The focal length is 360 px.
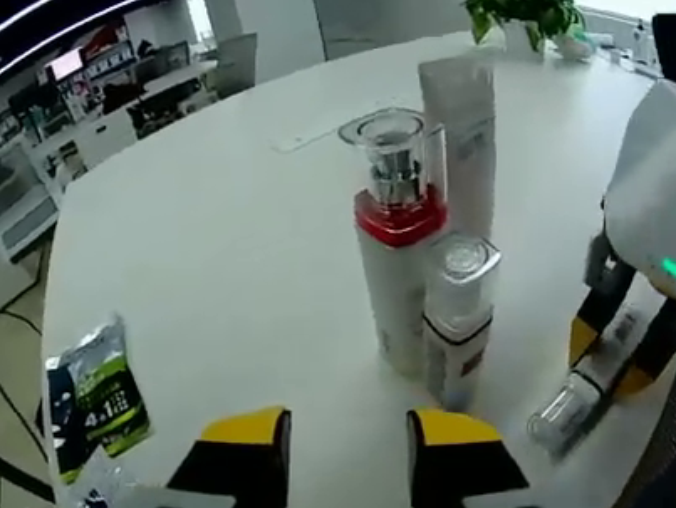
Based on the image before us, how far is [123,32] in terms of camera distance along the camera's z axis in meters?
3.680

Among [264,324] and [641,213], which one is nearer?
[641,213]

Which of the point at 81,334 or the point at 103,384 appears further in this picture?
the point at 81,334

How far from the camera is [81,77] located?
343.0 cm

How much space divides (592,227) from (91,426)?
1.701ft

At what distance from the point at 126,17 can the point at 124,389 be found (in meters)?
5.678

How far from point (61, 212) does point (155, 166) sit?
281 mm

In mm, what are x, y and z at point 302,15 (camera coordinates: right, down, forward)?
(-311, -2060, 2554)

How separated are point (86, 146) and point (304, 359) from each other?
91.49 inches

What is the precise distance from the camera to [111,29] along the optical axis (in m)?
3.545

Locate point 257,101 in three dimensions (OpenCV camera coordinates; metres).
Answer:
(-0.218, -0.412, 0.877)

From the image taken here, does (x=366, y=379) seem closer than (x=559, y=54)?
Yes

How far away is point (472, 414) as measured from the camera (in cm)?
20.0

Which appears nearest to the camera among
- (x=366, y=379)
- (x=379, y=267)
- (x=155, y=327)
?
(x=379, y=267)

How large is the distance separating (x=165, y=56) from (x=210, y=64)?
3.578ft

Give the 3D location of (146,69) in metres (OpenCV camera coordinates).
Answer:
(-1.980, -1.898, 2.903)

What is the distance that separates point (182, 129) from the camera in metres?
0.852

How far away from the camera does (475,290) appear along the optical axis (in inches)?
5.55

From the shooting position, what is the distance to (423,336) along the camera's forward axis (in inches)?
7.79

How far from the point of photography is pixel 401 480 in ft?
0.583

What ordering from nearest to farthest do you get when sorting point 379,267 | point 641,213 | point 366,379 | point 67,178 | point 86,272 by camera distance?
1. point 641,213
2. point 379,267
3. point 366,379
4. point 86,272
5. point 67,178

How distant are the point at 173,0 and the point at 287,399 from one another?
5.881 metres

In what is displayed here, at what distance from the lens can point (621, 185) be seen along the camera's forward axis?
0.303 feet
